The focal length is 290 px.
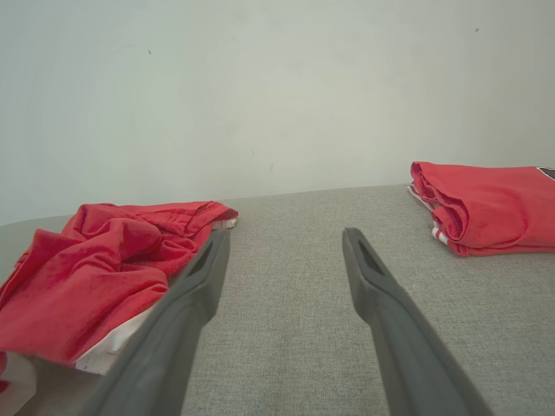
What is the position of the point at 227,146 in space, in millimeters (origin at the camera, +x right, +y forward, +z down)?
(-101, 601, -126)

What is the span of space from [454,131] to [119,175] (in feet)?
2.334

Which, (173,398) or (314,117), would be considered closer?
(173,398)

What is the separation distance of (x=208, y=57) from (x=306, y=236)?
16.06 inches

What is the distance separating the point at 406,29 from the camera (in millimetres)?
467

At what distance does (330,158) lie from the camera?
0.575 m

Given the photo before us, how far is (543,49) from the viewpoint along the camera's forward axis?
438 mm

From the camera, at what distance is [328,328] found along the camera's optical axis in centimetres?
20.3

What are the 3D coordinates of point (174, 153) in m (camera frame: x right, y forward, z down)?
(-0.217, 0.624, -0.115)

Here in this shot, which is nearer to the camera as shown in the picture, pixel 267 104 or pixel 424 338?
pixel 424 338

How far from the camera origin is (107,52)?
1.848ft

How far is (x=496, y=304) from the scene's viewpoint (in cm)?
19.4

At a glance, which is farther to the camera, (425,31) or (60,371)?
(425,31)

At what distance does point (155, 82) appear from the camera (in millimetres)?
572

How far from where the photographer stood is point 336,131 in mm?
552

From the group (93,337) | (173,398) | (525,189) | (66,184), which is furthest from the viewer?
(66,184)

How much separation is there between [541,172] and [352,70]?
33.2 centimetres

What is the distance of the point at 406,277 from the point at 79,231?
11.06 inches

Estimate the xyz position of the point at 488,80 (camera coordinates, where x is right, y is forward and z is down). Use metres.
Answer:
(0.368, 0.473, -0.223)

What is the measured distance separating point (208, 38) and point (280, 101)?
6.44 inches

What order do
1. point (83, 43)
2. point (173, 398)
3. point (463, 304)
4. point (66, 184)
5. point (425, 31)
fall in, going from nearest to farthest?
point (173, 398)
point (463, 304)
point (425, 31)
point (83, 43)
point (66, 184)

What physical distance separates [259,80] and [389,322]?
0.542 meters

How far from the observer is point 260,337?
0.677 ft
